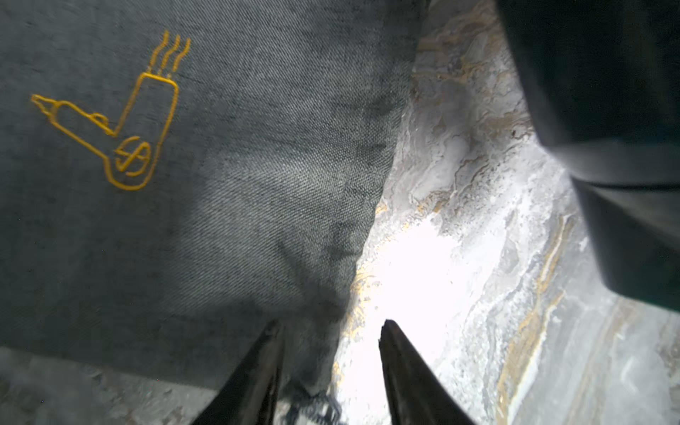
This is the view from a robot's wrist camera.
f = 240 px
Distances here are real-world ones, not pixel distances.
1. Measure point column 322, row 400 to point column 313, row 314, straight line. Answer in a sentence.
Going straight from point column 322, row 400 to point column 313, row 314 covers 41 mm.
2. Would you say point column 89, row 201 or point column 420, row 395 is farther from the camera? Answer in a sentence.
Of point column 89, row 201 and point column 420, row 395, the one farther from the camera is point column 89, row 201.
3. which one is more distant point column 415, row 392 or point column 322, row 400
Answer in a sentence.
Of point column 415, row 392 and point column 322, row 400, the camera is farther from point column 322, row 400.
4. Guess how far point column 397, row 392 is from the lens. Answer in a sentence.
The distance from the camera to point column 397, row 392 comes out to 78 mm.
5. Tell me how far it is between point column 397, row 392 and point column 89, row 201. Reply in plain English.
Straight-line distance, point column 397, row 392 to point column 89, row 201: 147 mm.
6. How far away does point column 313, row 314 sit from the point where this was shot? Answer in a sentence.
In this image, the depth of point column 313, row 314 is roughly 116 mm.
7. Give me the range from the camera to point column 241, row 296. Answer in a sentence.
The depth at point column 241, row 296 is 113 mm.
